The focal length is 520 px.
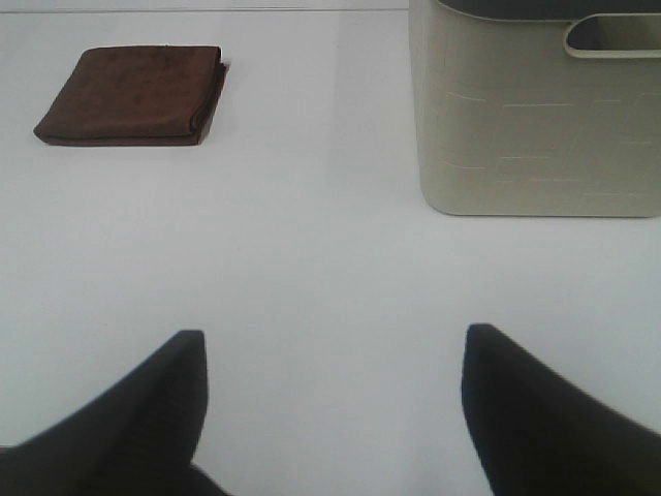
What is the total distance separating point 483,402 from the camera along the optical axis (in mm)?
107

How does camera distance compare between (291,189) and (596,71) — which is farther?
(291,189)

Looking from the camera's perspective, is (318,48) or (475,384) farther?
(318,48)

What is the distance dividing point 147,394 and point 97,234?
16.42 inches

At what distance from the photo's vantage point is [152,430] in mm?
86

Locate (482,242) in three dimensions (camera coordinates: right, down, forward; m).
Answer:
(0.130, 0.010, 0.444)

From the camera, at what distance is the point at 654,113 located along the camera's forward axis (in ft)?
1.17

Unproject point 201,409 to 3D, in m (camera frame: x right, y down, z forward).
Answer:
(-0.028, 0.040, 0.115)

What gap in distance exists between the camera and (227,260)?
0.44 meters

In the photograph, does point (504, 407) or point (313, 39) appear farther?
point (313, 39)

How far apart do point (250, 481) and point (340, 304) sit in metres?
0.14

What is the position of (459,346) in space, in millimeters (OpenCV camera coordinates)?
(95, 86, 385)

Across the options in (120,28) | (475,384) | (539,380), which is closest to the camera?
(539,380)

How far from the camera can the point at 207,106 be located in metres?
0.55

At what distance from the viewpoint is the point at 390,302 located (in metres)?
0.41

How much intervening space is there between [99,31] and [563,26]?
1.930ft

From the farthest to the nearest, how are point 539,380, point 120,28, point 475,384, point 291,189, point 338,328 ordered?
1. point 120,28
2. point 291,189
3. point 338,328
4. point 475,384
5. point 539,380

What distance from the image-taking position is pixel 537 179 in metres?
0.42

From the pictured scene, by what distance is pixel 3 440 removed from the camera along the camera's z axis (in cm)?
35.4

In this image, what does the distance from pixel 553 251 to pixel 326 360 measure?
0.21m

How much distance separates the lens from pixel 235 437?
0.35 m

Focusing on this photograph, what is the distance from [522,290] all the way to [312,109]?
29.2cm

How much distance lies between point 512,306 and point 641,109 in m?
0.17
